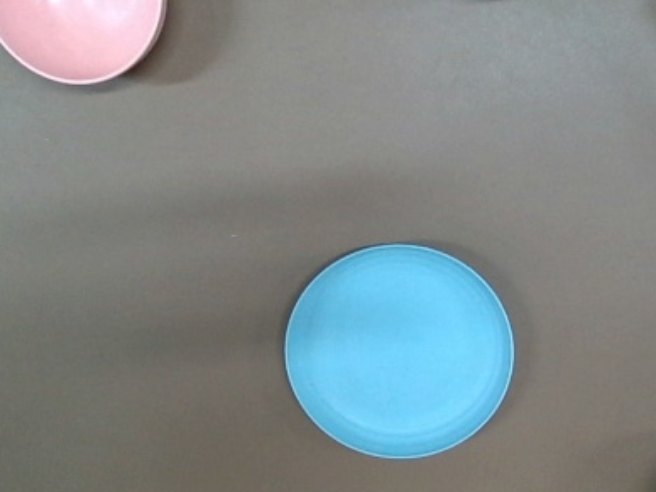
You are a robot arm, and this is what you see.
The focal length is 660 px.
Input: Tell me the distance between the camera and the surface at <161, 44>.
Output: 56.3cm
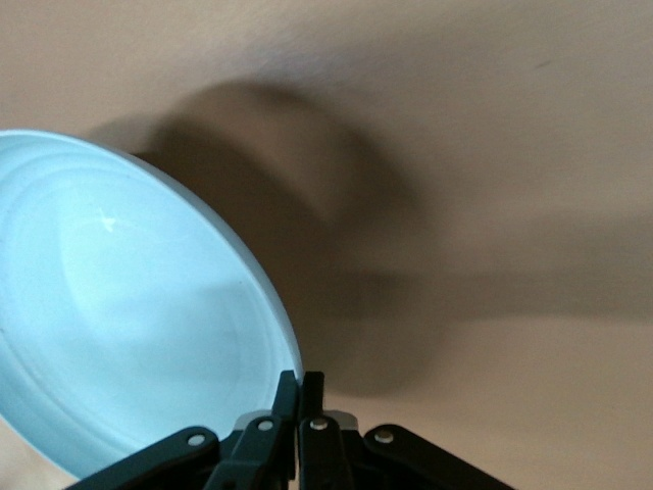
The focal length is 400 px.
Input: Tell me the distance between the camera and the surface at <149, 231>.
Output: 17.4cm
